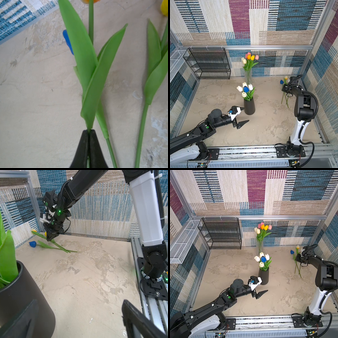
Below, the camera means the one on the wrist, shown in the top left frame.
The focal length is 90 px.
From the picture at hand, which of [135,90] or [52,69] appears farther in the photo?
[52,69]

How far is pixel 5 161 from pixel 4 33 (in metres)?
0.31

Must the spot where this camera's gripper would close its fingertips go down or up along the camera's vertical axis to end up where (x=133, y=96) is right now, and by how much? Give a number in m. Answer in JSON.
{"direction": "up", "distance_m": 0.031}

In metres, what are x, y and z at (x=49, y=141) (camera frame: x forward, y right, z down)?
(0.180, -0.063, 0.100)

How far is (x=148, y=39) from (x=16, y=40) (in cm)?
29.2

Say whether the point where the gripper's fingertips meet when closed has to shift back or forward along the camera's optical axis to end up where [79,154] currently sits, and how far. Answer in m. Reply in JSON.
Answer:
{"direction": "back", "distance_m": 0.030}

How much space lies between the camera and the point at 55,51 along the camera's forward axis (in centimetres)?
20.0

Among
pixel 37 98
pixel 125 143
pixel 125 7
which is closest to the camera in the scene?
pixel 125 143

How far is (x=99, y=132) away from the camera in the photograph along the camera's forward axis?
0.15 meters

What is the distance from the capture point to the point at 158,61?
119 mm

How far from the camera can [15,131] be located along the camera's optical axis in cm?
21.2

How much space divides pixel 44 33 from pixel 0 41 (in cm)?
18.9

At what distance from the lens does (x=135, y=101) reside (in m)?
0.14

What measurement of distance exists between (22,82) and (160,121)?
0.872ft

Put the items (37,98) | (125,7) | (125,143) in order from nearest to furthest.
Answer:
(125,143), (125,7), (37,98)

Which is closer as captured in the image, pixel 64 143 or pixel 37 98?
pixel 64 143

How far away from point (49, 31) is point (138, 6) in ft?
0.58

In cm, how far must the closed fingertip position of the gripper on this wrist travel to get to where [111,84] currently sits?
8.5

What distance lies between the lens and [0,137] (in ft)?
0.74

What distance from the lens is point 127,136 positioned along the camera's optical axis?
13.5 centimetres

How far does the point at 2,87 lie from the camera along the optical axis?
246 mm

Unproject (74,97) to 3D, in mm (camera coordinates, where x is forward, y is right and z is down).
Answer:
(172, -16, 22)

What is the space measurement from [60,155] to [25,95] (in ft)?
0.45

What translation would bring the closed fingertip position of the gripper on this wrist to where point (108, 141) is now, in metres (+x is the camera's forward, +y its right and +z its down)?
(0.046, 0.033, 0.031)

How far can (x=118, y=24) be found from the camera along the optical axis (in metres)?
0.16

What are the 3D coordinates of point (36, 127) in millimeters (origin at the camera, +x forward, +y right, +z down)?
(193, -93, 81)

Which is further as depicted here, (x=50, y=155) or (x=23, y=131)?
(x=23, y=131)
